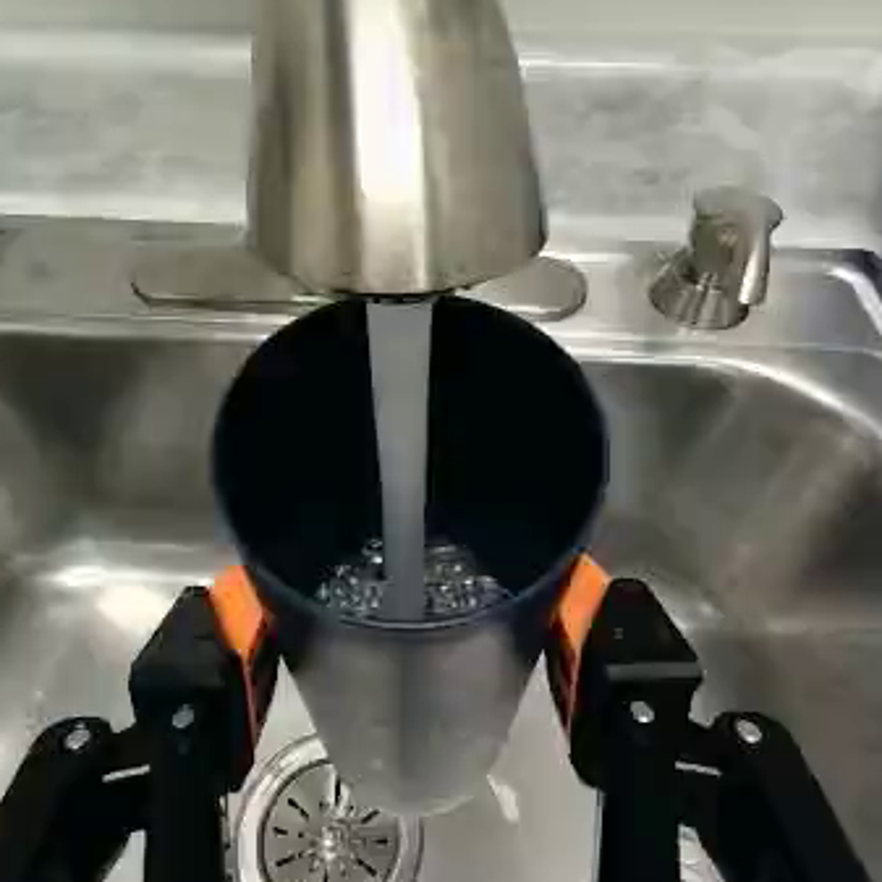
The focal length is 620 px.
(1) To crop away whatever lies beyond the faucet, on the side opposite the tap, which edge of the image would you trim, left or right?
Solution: Left
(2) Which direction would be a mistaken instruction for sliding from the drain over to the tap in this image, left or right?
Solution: Left
